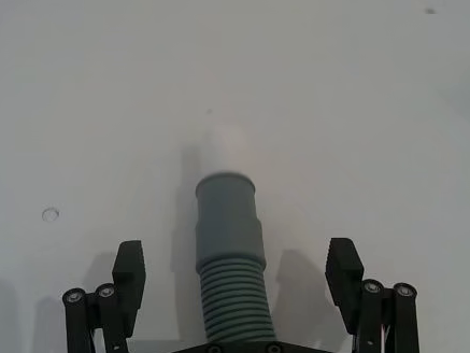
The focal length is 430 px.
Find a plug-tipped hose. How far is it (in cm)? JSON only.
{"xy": [233, 288], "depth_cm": 15.3}
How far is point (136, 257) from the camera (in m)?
0.156
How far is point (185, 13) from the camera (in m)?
0.265
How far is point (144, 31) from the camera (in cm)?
25.8
